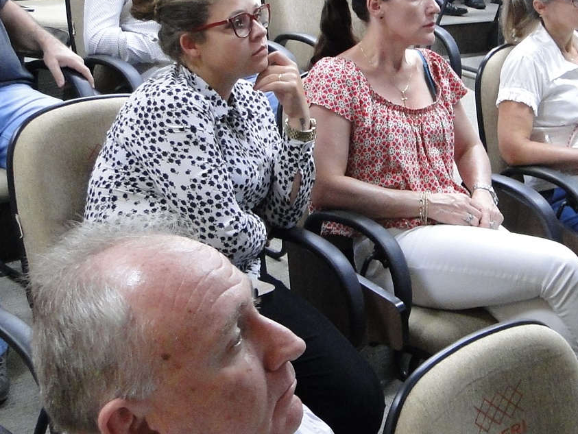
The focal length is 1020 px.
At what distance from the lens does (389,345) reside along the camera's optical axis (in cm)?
213

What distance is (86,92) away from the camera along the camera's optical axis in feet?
8.88

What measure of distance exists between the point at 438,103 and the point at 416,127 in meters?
0.13

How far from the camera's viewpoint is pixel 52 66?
106 inches

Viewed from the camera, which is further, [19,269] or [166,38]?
[19,269]

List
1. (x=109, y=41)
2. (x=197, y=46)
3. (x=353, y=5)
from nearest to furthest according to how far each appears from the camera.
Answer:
(x=197, y=46)
(x=353, y=5)
(x=109, y=41)

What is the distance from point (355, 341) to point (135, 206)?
0.54 metres

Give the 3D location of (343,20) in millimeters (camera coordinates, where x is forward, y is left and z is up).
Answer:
(2552, -139, 499)

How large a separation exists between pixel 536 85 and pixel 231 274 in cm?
185

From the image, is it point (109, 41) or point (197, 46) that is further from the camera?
point (109, 41)

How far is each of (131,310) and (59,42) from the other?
209 cm

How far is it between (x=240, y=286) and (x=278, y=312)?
100 centimetres

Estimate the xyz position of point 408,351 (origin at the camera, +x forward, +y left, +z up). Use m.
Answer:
(2.16, -0.25, -0.28)

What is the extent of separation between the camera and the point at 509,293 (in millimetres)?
2119

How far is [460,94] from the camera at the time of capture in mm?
2507

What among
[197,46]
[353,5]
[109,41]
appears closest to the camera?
[197,46]

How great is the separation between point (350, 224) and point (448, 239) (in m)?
0.21

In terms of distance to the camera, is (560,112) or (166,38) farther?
(560,112)

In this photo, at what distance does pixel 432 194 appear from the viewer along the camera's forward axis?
2281mm

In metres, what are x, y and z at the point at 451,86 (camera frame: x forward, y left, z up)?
(2.49, -0.40, 0.32)

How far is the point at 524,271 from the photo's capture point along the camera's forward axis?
2.09 metres

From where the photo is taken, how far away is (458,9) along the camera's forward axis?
470cm

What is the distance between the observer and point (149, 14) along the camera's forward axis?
231 centimetres
